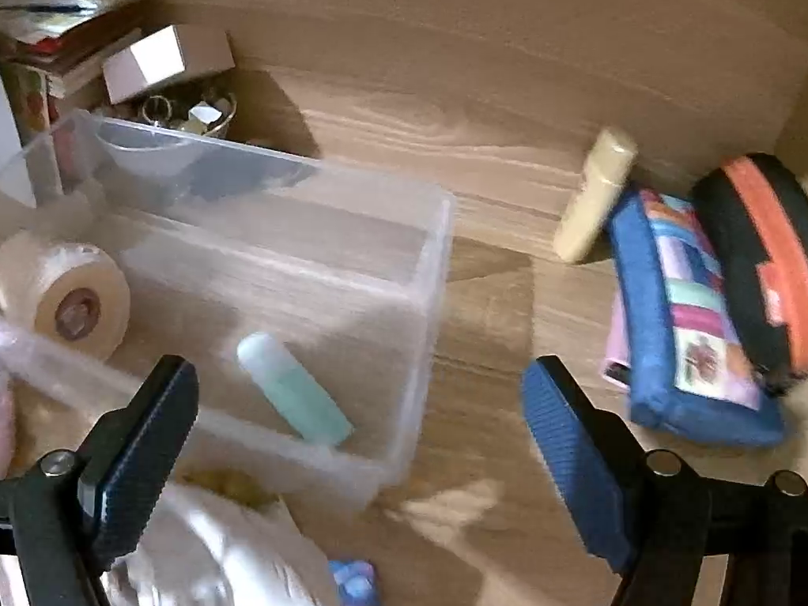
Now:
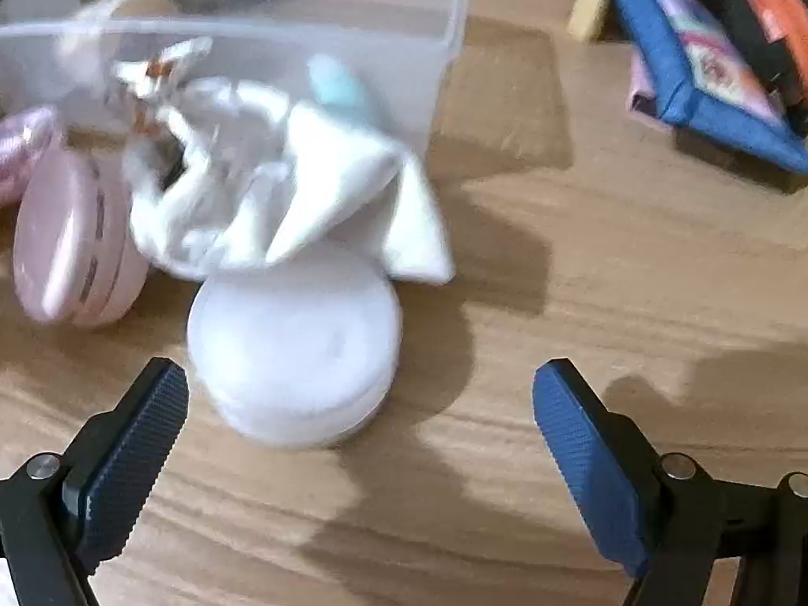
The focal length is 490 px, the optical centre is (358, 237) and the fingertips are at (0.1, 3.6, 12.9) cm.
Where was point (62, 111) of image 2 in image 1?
[3, 357]
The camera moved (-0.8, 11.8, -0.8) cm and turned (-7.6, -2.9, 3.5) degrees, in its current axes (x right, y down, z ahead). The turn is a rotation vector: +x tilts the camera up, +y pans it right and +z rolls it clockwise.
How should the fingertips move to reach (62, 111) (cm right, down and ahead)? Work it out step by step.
Match in image 1: (3, 357)
Lens distortion: too large to triangulate
Depth ~ 23.2 cm
Right of the camera ~ -16.7 cm
Down from the camera ~ -7.1 cm
Offset = (right, down, depth) - fingertips = (-16.7, -7.1, 23.2) - (0.1, 3.6, 12.9) = (-16.8, -10.7, 10.3) cm
If I closed now, would that point be between the fingertips? no
